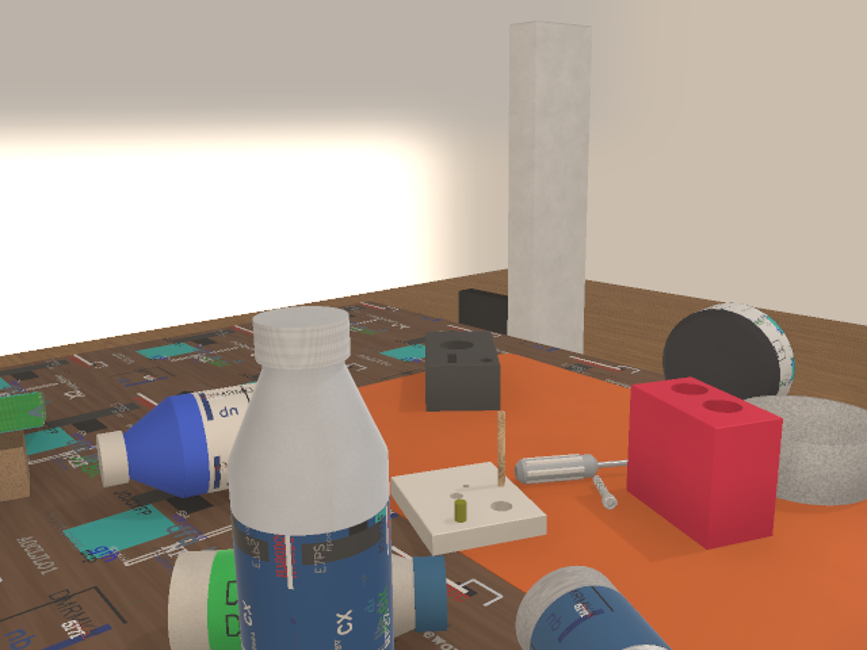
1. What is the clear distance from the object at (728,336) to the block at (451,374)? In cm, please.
11.8 cm
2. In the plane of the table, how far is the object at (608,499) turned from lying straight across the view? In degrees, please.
87 deg
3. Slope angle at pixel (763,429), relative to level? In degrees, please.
90 deg
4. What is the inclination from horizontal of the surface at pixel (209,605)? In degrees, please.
61 deg
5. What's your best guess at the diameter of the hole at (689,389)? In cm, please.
2.0 cm
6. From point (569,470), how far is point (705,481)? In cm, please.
9.7 cm
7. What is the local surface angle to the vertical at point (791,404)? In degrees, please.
6 deg
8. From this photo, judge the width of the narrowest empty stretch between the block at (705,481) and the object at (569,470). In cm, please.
1.7 cm
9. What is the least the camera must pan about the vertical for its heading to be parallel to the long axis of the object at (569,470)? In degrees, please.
81 deg
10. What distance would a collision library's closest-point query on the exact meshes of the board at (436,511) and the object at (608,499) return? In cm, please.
4.3 cm
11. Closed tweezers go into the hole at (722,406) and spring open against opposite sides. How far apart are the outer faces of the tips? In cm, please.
2.0 cm
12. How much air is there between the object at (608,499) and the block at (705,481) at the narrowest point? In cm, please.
1.3 cm
